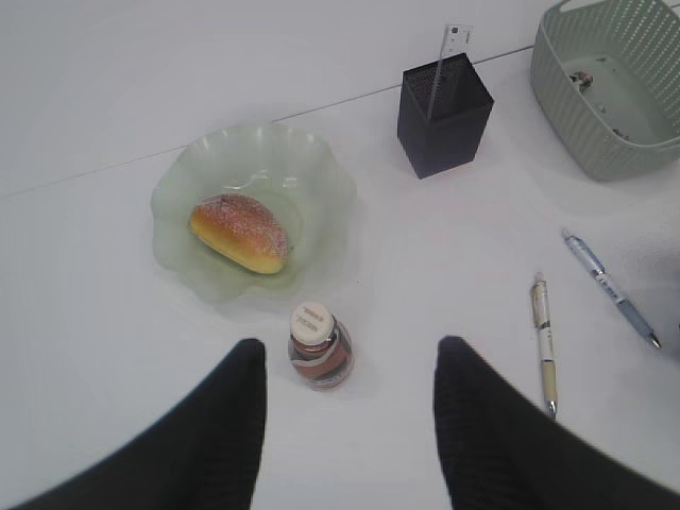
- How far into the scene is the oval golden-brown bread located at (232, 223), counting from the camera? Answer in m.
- approximately 0.534 meters
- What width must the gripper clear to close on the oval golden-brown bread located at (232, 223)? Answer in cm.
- approximately 6.8 centimeters
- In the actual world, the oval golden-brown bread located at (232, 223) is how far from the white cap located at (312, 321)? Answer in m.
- approximately 0.190 meters
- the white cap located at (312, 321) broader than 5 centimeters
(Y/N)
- N
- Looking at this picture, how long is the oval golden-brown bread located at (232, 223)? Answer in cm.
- approximately 10.6 centimeters
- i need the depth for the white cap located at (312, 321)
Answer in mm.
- approximately 384 millimeters
